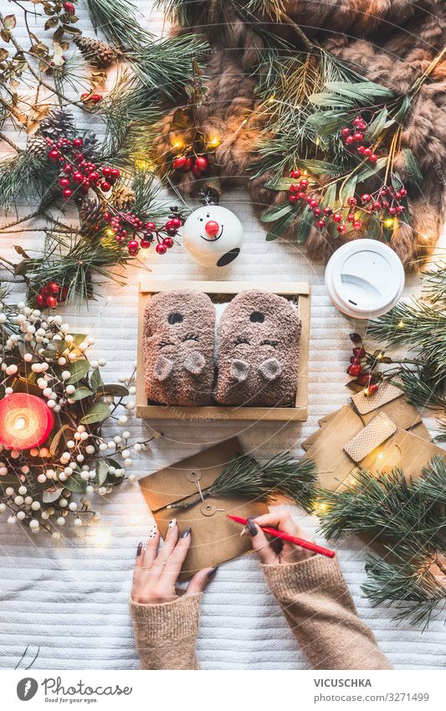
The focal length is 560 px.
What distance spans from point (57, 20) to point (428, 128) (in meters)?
0.55

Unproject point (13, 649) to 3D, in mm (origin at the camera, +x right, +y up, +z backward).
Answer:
(-297, -418, -797)

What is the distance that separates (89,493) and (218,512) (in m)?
0.18

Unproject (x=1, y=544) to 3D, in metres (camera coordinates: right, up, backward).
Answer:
(-0.32, -0.28, -0.82)

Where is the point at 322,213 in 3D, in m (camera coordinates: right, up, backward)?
(0.14, 0.20, -0.79)

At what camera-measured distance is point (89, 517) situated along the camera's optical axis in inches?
31.9

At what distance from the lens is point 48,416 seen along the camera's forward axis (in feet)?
2.44

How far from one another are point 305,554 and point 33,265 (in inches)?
22.3

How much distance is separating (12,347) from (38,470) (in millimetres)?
175

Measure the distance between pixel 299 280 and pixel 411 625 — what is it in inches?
20.4

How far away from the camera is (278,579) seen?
78cm

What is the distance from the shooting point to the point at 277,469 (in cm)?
80

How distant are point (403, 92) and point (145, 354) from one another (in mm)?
510

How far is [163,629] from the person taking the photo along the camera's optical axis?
2.52ft

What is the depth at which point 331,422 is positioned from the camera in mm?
809

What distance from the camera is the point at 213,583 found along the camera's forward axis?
807 millimetres

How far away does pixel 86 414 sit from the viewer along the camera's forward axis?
0.78 m

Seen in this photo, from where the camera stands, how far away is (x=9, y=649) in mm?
797
